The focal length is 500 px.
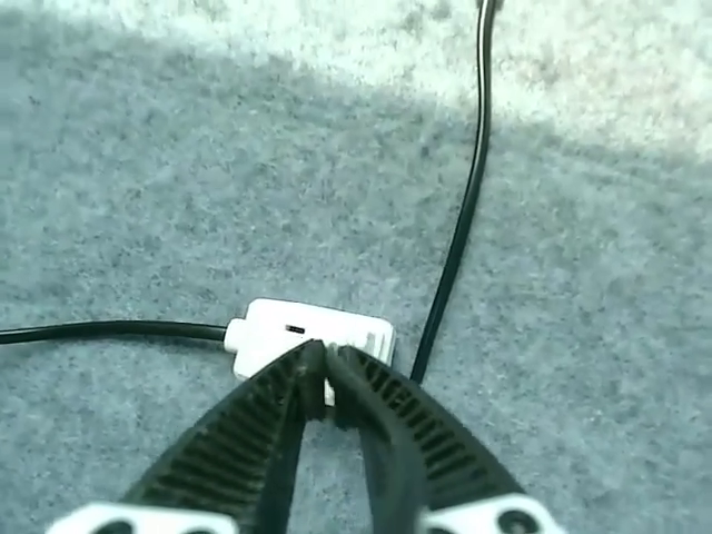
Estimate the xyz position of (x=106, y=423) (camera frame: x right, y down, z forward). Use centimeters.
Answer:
(-8.1, 4.8, 15.6)

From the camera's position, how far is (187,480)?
83 mm

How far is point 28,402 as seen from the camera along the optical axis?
0.512 ft

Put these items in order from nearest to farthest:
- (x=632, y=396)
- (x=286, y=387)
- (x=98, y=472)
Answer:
(x=286, y=387), (x=632, y=396), (x=98, y=472)

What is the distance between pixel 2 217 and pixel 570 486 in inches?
7.11

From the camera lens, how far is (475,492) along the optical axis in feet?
0.273

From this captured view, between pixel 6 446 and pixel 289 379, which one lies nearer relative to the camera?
pixel 289 379

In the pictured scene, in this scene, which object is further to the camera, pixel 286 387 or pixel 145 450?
pixel 145 450

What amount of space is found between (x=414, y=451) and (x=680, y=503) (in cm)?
9.9

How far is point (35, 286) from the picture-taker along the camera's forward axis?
15.0 centimetres

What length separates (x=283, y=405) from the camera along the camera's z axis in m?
0.102

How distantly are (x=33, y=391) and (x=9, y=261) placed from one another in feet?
0.133

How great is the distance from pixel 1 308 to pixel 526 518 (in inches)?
6.13

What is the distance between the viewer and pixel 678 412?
5.39 inches

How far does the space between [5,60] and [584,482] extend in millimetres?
201

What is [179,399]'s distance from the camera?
0.152m

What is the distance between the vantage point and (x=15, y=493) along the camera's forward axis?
162mm

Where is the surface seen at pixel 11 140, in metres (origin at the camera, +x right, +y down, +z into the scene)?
(-0.101, -0.036, 0.142)

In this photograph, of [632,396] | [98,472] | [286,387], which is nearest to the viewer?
[286,387]

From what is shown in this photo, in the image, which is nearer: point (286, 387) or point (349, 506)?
point (286, 387)

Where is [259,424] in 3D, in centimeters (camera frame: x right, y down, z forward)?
(-2.1, 3.0, 9.6)

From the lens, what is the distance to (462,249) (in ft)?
0.448

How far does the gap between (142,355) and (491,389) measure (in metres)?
0.103
